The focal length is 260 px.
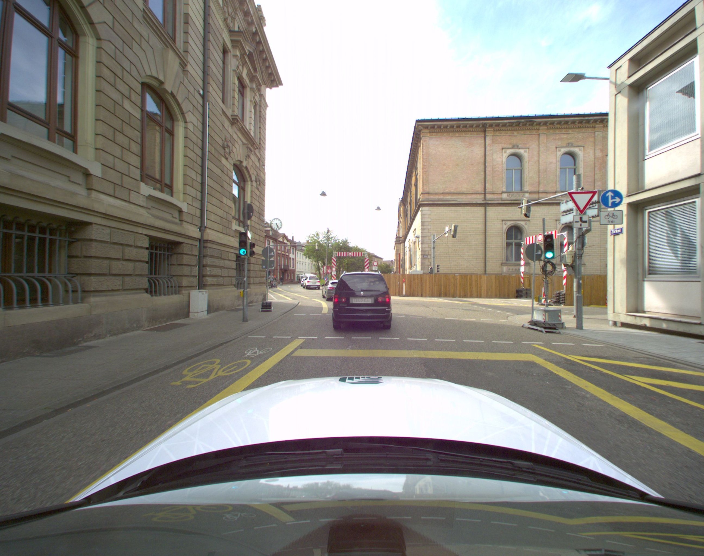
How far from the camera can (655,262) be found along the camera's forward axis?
7.90 meters

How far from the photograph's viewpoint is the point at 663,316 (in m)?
7.34

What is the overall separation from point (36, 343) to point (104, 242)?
2497 millimetres

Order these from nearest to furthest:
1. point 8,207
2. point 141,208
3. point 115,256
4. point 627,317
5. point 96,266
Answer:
point 8,207 → point 96,266 → point 115,256 → point 141,208 → point 627,317

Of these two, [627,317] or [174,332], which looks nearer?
[174,332]

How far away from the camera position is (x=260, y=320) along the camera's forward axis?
953 cm

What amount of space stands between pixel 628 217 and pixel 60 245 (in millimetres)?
15424

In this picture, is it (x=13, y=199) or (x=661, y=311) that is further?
(x=661, y=311)

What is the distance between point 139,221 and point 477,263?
2767 centimetres

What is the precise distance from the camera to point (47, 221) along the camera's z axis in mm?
5656

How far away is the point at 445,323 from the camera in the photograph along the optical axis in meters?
9.11

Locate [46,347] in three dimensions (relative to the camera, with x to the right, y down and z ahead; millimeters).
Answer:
(-5987, 1357, 5075)

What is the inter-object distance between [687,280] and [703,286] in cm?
70

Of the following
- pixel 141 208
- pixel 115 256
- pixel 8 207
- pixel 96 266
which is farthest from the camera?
pixel 141 208

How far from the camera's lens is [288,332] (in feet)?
24.4

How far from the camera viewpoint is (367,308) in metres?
6.95

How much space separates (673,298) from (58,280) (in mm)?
15694

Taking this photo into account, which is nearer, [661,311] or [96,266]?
[96,266]

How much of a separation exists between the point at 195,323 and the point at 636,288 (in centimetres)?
1417

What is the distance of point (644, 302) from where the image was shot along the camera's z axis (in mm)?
8130

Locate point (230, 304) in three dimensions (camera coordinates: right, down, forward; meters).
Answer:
(-5.98, 1.30, 12.48)

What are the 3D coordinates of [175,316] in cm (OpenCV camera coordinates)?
(-607, 131, 878)

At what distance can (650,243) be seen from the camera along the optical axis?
8006 mm
